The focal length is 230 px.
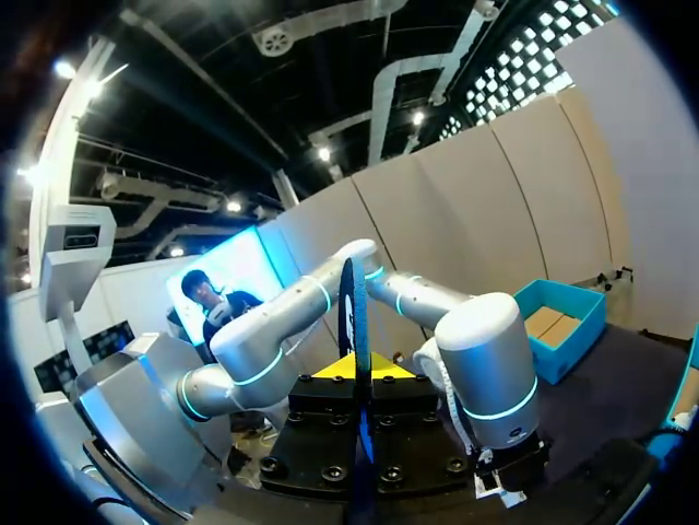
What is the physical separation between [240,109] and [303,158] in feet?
7.109

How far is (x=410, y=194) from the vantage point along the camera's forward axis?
1.917 m

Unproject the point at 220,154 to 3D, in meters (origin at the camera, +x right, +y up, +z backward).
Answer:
(-2.938, 2.311, -3.563)

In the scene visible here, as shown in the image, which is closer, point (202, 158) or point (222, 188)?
point (202, 158)

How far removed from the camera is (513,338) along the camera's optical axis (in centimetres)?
17.4

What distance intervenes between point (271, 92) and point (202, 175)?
2359 millimetres

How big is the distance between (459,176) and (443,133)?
4022 millimetres

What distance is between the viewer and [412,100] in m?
4.281

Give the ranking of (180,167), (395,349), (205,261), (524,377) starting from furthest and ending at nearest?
1. (180,167)
2. (395,349)
3. (205,261)
4. (524,377)

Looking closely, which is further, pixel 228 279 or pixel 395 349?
pixel 395 349

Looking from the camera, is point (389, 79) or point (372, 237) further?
point (389, 79)

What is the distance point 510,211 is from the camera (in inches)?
69.32

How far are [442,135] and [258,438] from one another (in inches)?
264.59

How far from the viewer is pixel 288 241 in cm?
203.8

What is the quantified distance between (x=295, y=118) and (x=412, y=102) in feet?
9.030

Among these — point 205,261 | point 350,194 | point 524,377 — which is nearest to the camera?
point 524,377

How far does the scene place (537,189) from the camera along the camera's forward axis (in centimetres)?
154.5

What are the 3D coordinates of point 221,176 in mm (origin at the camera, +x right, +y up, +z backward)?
(-3309, 2120, -4232)

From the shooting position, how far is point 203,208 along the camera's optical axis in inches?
172.07

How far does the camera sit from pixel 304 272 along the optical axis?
2.080 meters

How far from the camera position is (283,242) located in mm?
2046

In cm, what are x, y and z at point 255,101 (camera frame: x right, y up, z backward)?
(-194.0, 295.5, -291.1)

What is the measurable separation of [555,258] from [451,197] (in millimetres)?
1209
